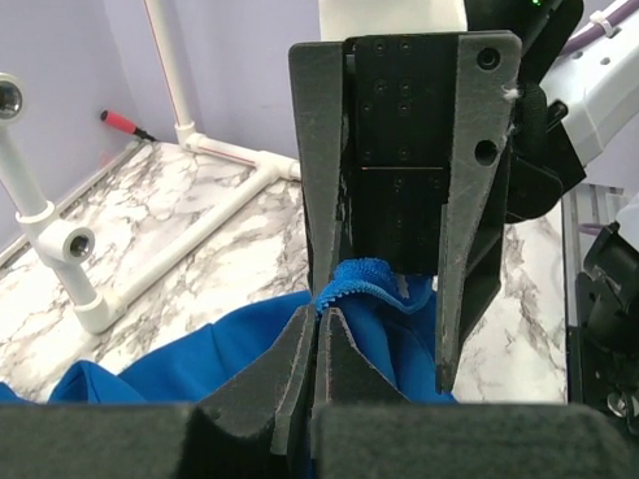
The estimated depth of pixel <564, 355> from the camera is 21 in.
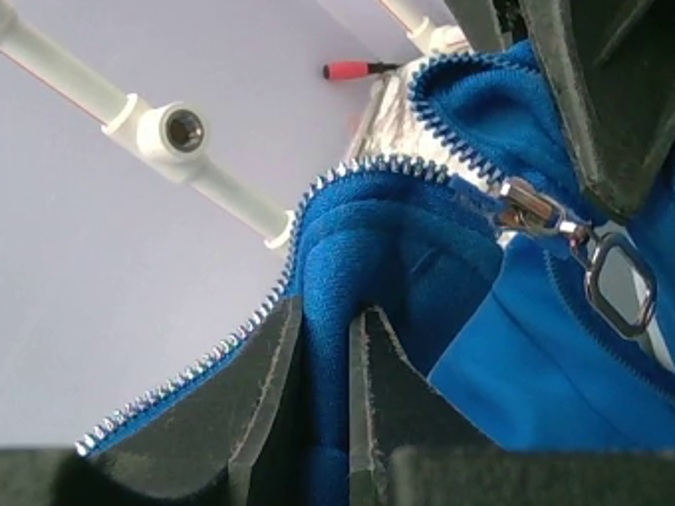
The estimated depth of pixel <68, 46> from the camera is 30 in.
